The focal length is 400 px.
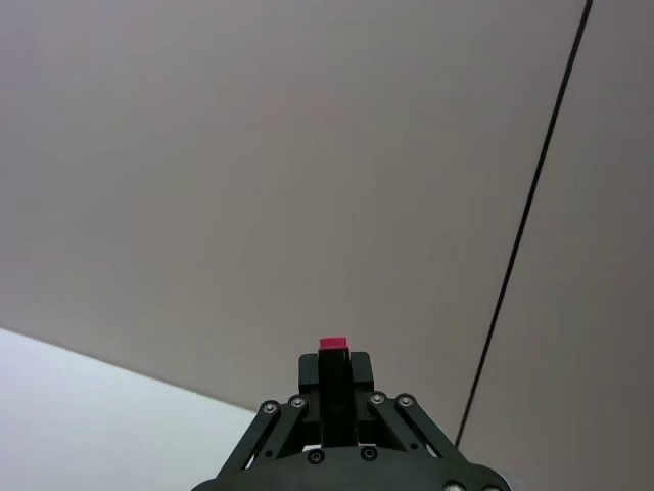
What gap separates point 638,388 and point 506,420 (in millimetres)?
124

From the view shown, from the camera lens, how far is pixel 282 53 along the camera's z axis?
1.119 ft

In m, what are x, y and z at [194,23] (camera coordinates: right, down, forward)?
(-0.113, -0.197, 0.353)

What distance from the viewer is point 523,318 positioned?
377 millimetres

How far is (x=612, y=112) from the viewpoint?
11.21 inches

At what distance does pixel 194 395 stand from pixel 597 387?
401 mm

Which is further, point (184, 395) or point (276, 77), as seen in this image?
point (184, 395)

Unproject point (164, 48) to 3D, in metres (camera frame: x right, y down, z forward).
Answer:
(-0.148, -0.184, 0.372)

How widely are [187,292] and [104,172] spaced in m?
0.16

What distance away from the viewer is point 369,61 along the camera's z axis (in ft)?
1.06

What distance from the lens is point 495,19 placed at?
0.28 meters

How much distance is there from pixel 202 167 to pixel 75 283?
26.0 centimetres

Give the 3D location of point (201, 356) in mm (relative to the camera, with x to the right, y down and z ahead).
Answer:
(-149, 137, 497)

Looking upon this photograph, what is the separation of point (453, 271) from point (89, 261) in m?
0.43

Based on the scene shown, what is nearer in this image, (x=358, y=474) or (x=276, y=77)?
(x=358, y=474)

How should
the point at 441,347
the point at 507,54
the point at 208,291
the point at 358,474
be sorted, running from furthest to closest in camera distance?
the point at 208,291, the point at 441,347, the point at 507,54, the point at 358,474

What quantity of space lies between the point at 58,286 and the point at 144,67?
0.32 metres

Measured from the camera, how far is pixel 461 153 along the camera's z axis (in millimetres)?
331

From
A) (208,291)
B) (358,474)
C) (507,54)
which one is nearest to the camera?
(358,474)

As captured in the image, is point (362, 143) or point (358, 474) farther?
point (362, 143)

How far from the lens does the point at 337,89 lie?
0.34 meters

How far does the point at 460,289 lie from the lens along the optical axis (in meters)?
0.38

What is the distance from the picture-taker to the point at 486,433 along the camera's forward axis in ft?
1.43
